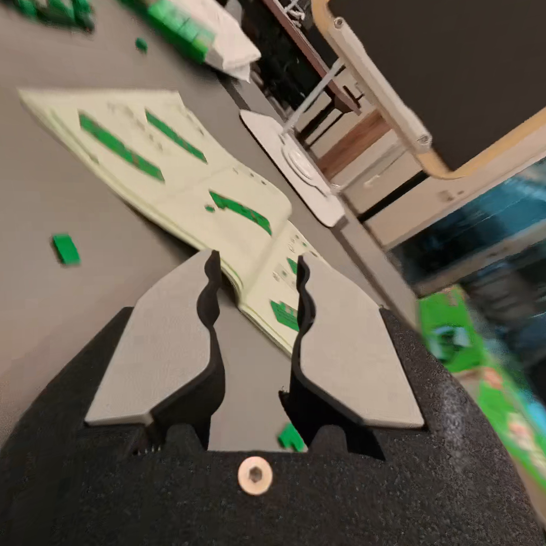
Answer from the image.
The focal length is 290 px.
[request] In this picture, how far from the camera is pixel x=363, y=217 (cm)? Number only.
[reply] 159.8
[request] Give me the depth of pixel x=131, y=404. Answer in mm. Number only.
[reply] 62
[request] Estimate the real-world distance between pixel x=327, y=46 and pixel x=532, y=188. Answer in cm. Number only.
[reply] 263.5
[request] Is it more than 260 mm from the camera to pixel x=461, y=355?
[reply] Yes
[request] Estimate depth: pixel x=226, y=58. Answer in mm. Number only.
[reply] 397
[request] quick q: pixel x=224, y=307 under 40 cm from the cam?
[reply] Yes
